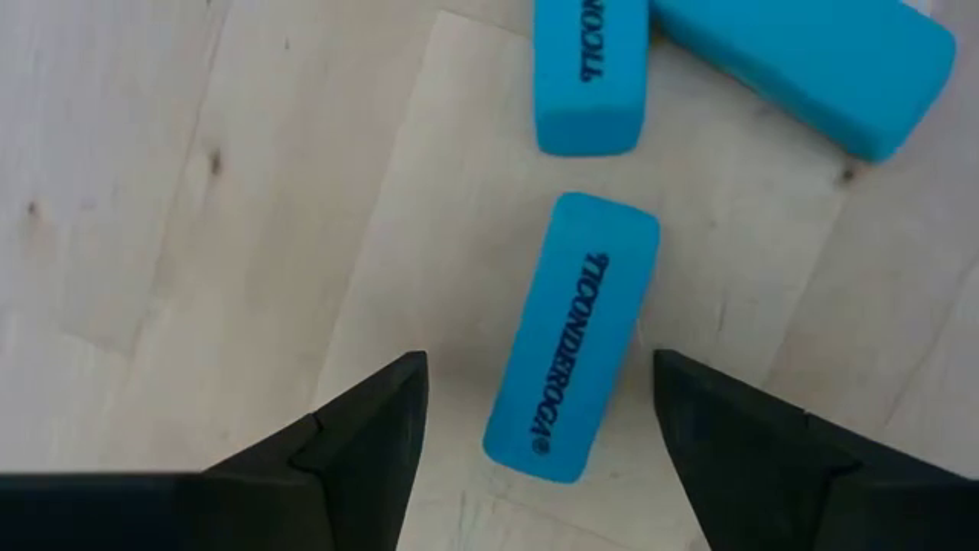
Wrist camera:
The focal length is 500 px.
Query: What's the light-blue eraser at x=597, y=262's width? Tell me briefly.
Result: To fit around the light-blue eraser at x=597, y=262, the fingers should spread 0.019 m.
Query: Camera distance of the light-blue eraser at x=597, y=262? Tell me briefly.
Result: The light-blue eraser at x=597, y=262 has a depth from the camera of 0.090 m.
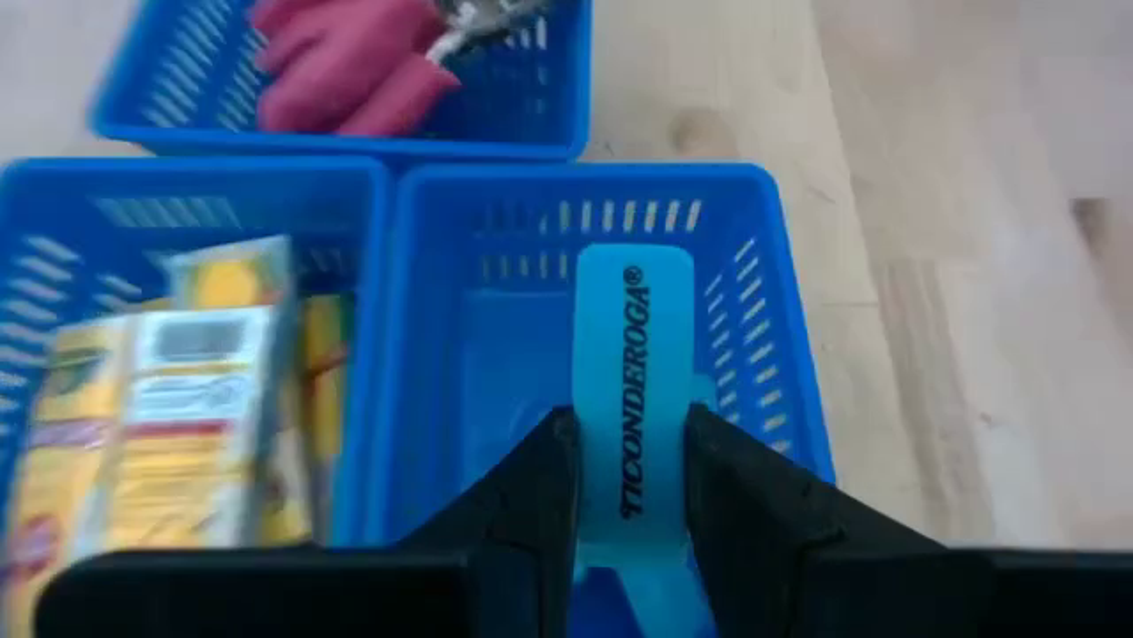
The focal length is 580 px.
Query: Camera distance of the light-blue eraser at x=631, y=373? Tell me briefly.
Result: The light-blue eraser at x=631, y=373 has a depth from the camera of 0.098 m.
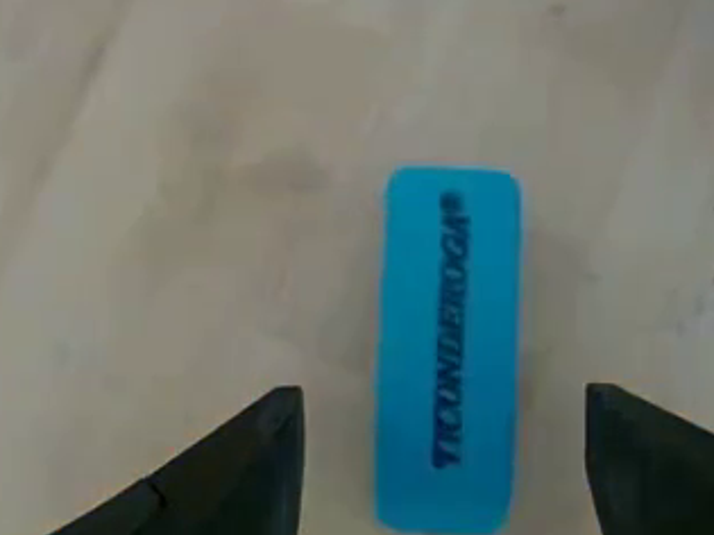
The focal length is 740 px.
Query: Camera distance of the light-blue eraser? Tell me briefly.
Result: The light-blue eraser has a depth from the camera of 0.113 m.
